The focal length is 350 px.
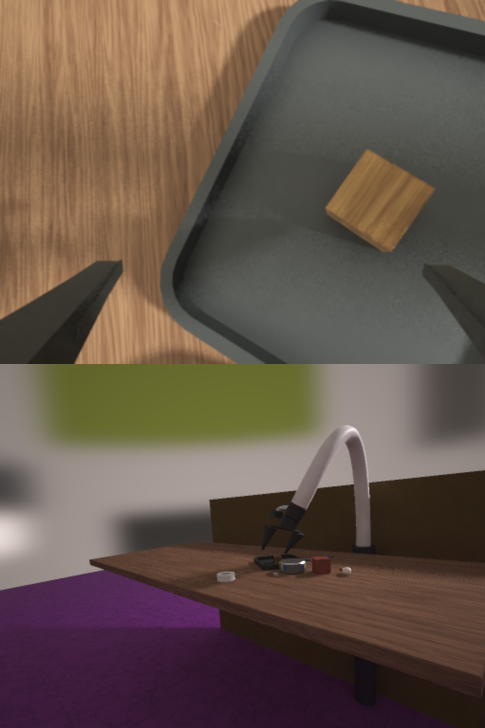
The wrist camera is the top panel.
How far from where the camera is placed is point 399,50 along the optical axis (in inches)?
6.61

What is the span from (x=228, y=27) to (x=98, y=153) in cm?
10.6

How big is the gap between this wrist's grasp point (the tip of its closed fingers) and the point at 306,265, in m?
0.051

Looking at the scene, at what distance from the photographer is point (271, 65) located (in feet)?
0.555

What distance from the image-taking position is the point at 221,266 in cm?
17.1

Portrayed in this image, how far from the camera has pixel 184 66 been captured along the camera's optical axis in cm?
20.2

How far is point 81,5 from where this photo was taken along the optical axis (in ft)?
0.762

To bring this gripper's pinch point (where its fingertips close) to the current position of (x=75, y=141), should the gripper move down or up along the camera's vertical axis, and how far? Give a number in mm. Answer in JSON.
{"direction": "up", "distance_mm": 53}

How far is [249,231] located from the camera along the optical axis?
0.170m

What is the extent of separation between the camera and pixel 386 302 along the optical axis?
149mm

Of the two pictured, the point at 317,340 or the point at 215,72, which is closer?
the point at 317,340

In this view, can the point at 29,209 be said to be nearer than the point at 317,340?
No

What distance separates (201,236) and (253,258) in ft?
0.096

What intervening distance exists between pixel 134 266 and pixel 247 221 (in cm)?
6.7

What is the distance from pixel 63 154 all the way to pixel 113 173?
0.039 metres

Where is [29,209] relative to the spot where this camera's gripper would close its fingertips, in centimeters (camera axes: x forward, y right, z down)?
(9.8, -14.0, -1.1)

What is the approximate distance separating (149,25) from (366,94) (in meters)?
0.137

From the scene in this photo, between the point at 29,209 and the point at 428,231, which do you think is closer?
the point at 428,231

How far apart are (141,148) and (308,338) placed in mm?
132

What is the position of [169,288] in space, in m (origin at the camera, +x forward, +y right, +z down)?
(0.161, -0.034, 0.049)

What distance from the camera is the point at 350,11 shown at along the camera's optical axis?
0.169m

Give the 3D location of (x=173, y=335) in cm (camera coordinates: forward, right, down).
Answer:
(17.4, -3.5, 7.7)

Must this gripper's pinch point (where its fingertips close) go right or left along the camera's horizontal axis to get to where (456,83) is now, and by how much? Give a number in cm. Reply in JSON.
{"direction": "right", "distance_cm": 8.8}

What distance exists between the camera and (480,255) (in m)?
0.143

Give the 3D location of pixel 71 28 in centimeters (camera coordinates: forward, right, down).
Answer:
(23.1, -11.4, -10.2)
